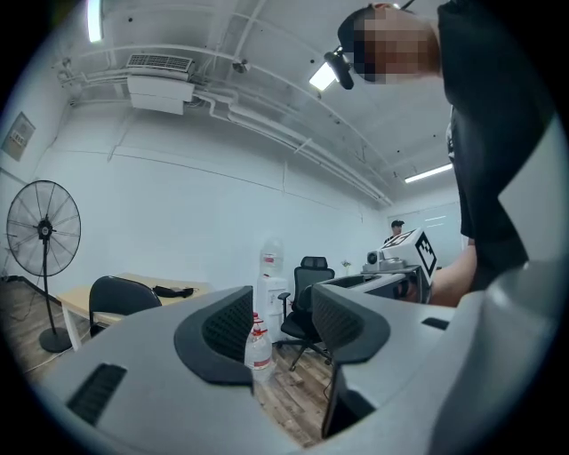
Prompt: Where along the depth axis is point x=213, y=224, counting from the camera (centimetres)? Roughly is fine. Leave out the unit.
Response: 162

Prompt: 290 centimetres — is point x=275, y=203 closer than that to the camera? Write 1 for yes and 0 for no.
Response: 1

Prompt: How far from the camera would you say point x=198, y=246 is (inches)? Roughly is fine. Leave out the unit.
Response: 58

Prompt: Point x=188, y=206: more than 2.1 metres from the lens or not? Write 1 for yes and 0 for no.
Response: 0

